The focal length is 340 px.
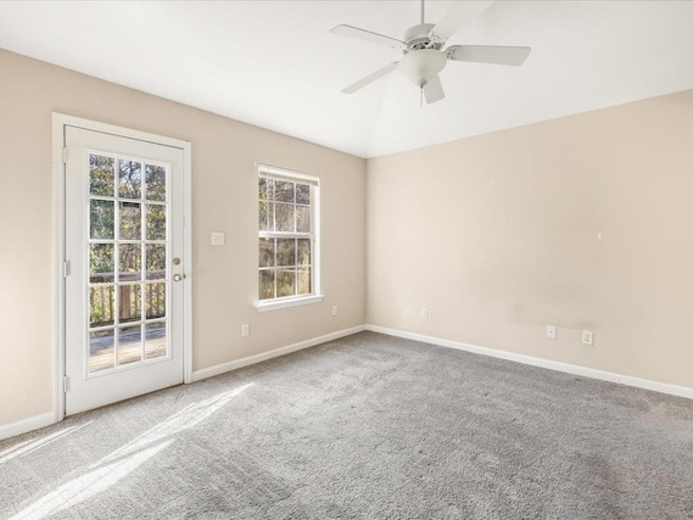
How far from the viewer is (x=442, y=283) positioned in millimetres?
4170

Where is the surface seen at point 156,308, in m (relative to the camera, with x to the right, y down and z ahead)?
(-1.59, 0.41, 2.83)

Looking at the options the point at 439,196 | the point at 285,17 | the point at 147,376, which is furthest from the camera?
the point at 439,196

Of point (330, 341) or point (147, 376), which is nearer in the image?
point (147, 376)

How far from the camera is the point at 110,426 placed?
228cm

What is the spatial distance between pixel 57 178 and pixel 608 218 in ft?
14.5

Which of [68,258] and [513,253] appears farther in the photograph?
[513,253]

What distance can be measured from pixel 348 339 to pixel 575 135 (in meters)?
3.27

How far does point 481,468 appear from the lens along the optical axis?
6.29 feet

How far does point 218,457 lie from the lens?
6.51 feet

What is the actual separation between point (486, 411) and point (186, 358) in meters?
2.51

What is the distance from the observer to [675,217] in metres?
2.85

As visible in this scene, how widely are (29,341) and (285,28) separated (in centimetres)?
275

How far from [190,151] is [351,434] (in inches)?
104

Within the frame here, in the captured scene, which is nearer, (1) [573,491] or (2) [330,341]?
(1) [573,491]

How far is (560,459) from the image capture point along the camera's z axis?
6.57ft

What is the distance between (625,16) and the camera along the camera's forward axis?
2.41 metres

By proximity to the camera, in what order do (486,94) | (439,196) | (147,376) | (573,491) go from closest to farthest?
(573,491) < (147,376) < (486,94) < (439,196)

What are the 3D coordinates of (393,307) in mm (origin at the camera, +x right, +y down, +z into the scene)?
(637, 642, 4642)

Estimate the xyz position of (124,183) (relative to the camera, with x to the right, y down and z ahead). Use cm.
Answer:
(-173, -60, 262)

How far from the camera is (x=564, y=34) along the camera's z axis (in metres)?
2.61

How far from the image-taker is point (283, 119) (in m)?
3.46

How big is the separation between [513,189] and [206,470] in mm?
3617
